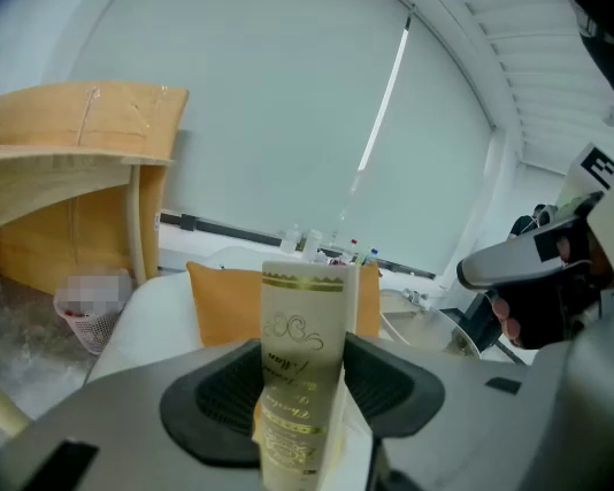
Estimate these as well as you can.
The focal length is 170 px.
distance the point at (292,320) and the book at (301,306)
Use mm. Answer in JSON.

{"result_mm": 9}

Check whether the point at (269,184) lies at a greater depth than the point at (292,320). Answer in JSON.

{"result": true}

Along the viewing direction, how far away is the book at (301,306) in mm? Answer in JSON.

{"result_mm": 84}

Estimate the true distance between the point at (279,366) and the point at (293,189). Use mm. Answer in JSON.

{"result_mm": 876}

